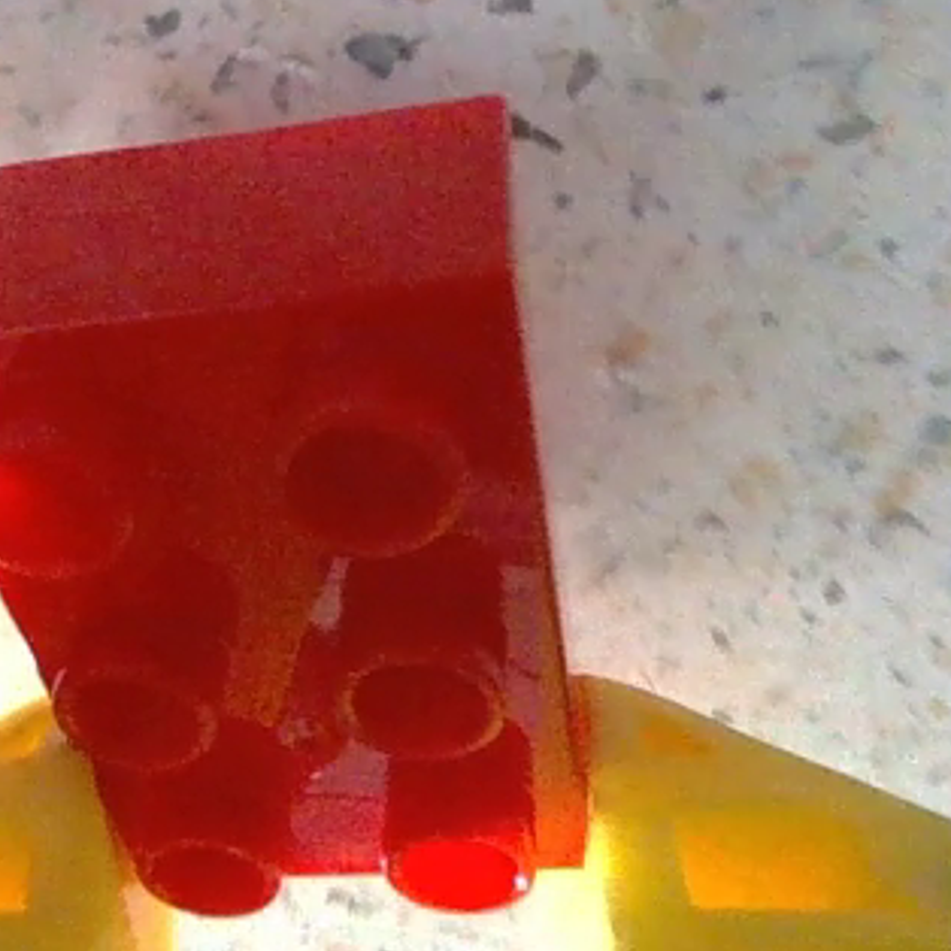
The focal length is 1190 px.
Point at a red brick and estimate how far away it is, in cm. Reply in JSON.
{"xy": [261, 455], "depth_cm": 6.5}
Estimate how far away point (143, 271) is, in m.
0.065
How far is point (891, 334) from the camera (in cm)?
8.8
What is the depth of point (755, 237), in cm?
8.4
